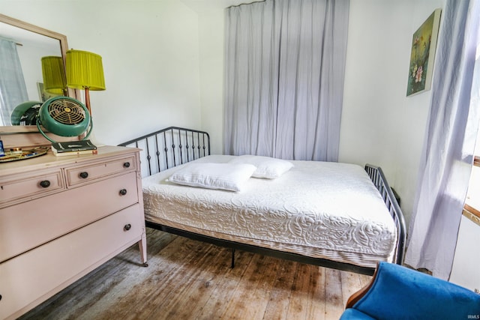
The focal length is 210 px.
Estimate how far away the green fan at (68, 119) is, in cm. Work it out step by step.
Opposite edges: (36, 122), (92, 123)
Physical size ≈ 35.2 cm
Size in the image = √((92 − 36)² + (123 − 122)²) = 56 px
Distance from the camera = focal length × physical size / size in the image = 210 × 35.2 / 56 = 132.0 cm
